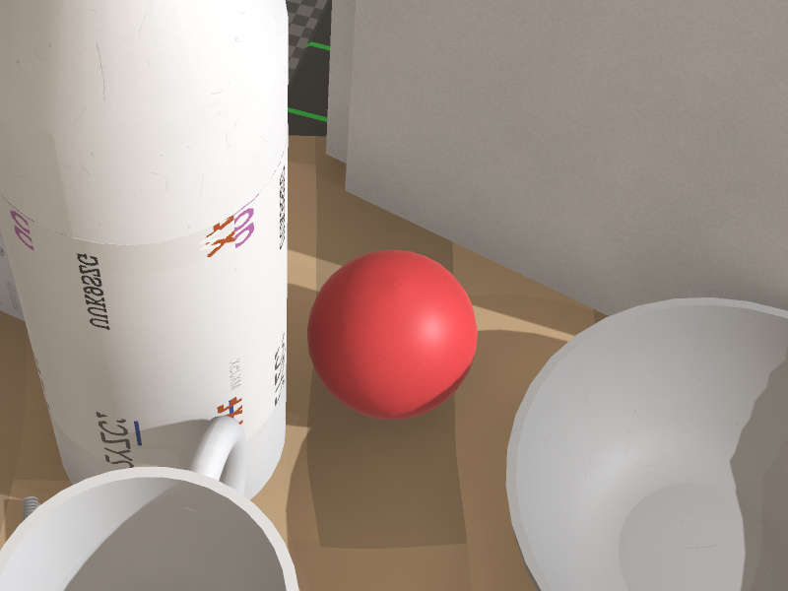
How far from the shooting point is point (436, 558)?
0.448 m

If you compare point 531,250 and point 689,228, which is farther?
point 531,250

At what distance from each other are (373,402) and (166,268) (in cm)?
12.7

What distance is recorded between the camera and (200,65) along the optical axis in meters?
0.296

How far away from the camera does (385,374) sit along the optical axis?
43.8 centimetres

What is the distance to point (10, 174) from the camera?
320mm

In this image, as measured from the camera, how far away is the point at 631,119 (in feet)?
1.422

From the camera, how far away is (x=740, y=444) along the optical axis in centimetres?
46.9

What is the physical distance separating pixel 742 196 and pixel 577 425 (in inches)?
3.55

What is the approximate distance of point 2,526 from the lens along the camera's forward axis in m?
0.444

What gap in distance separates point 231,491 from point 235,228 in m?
0.067

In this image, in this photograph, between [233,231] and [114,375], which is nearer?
[233,231]

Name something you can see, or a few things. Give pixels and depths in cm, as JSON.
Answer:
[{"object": "ball", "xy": [392, 334], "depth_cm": 43.5}]

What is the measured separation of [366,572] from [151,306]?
5.47 inches

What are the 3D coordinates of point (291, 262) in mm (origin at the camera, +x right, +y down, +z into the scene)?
(-38, -12, 514)

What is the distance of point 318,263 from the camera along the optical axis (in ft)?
1.688

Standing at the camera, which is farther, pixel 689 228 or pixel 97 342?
pixel 689 228

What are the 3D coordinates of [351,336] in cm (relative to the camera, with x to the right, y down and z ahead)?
(-1.4, 1.3, 43.8)
